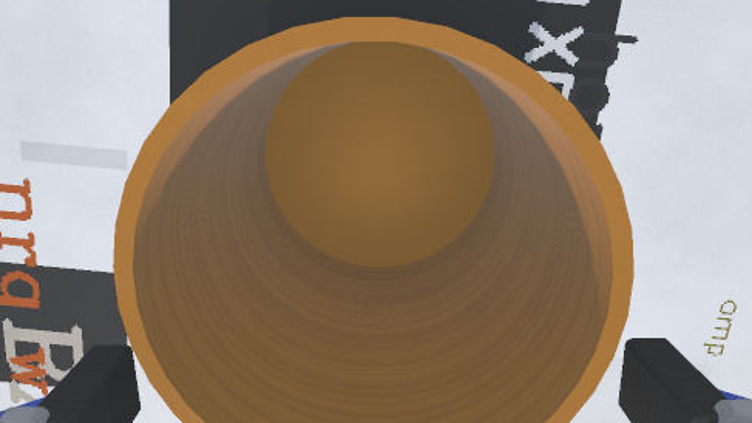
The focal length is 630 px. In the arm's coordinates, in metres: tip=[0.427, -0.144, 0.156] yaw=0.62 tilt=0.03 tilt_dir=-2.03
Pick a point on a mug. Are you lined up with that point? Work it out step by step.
Mug: pixel (374, 261)
Spot straight below the gripper: (381, 238)
Gap right in the image ≈ -0.003 m
Gap up in the image ≈ -0.008 m
Image right, in the arm's axes = (cos(yaw), sin(yaw)) = (cos(0.62), sin(0.62)) = (0.814, 0.581)
Image up, in the arm's axes = (-sin(yaw), cos(yaw)) = (-0.581, 0.814)
Move = gap right · image right + gap up · image up = -0.003 · (0.814, 0.581) + (-0.008) · (-0.581, 0.814) = (0.002, -0.008) m
New position = tip + move = (0.427, -0.144) + (0.002, -0.008) = (0.429, -0.152) m
Length of the move = √(0.002² + (-0.008)²) = 0.008 m
Lined up (within 0.02 m)? 0.008 < 0.02, so yes
